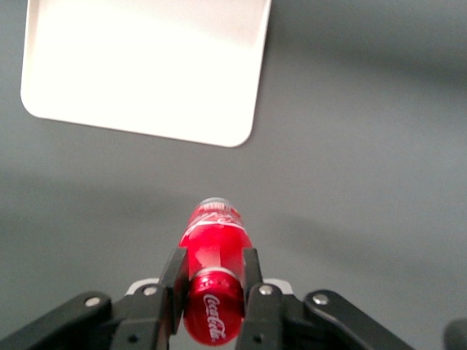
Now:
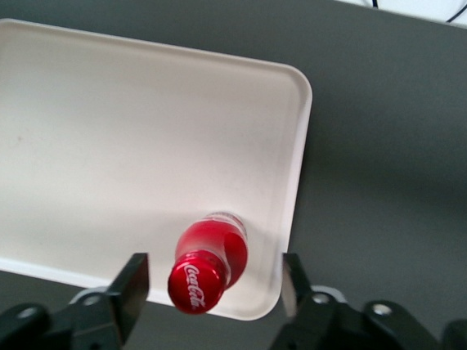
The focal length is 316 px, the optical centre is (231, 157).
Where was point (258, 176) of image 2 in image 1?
[234, 52]
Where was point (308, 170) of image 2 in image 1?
[270, 47]
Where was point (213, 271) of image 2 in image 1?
moved
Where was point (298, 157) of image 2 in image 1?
[262, 37]
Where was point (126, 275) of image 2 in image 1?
on the gripper
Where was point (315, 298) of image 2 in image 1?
on the gripper
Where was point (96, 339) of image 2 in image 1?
on the gripper
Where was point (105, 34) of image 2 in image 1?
out of view
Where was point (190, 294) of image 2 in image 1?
moved
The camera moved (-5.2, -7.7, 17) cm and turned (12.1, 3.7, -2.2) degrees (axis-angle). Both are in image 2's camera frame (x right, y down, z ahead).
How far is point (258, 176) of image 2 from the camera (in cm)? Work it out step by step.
In image 1: (234, 52)
Lens distortion: small
Without the rotation = (234, 52) rotated by (-12.1, -3.7, 2.2) degrees = (216, 122)
Disparity in y = 122 - 176 = -54 px
Pixels from centre = 122 - 157 = -35 px
Depth = (focal length × move down - pixels from centre × move ahead) / disparity = (316 × (-7.7) - (-35) × 17) / (-54) = (-2433.2 - (-595)) / (-54) = -1838.2 / (-54) = 34.0 cm
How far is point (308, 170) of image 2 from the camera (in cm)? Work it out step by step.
In image 1: (270, 47)
Lens distortion: small
Without the rotation = (270, 47) rotated by (-12.1, -3.7, 2.2) degrees = (251, 119)
Disparity in x = 251 - 308 = -57 px
Pixels from centre = 251 - 231 = 20 px
Depth = (focal length × move right - pixels from centre × move ahead) / disparity = (316 × (-5.2) - 20 × 17) / (-57) = (-1643.2 - 340) / (-57) = -1983.2 / (-57) = 34.8 cm
